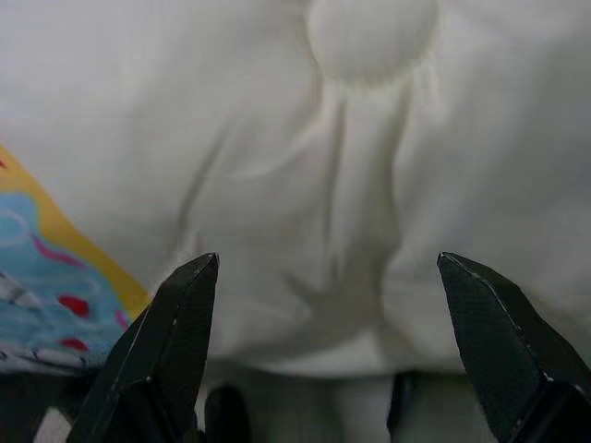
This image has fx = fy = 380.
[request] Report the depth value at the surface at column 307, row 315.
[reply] Around 17.8 centimeters.
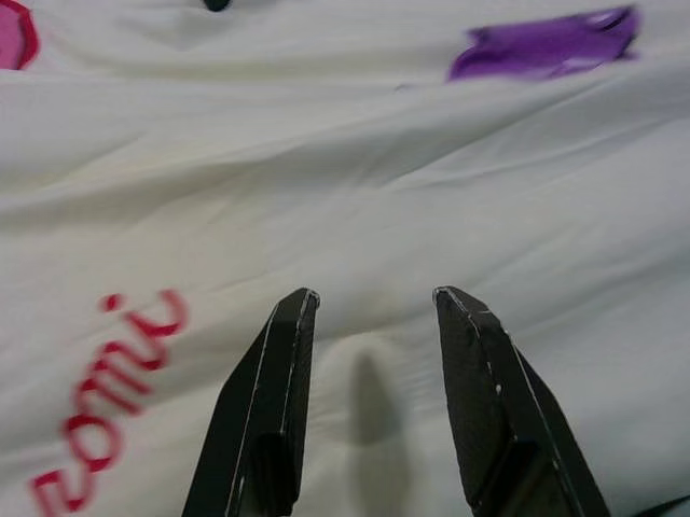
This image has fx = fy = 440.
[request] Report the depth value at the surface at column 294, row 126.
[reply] Around 19.8 centimeters.
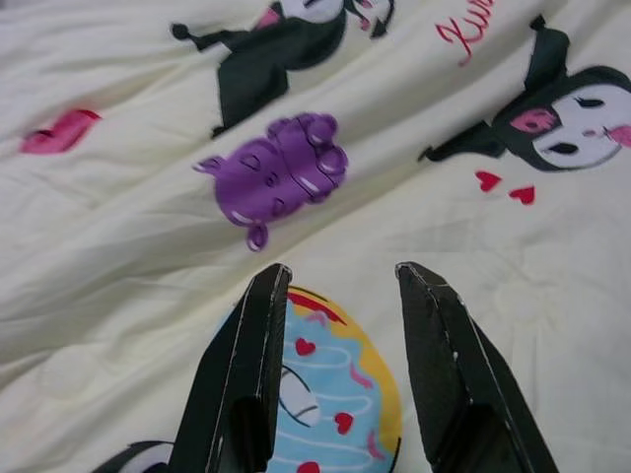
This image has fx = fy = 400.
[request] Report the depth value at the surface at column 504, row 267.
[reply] Around 31.1 centimeters.
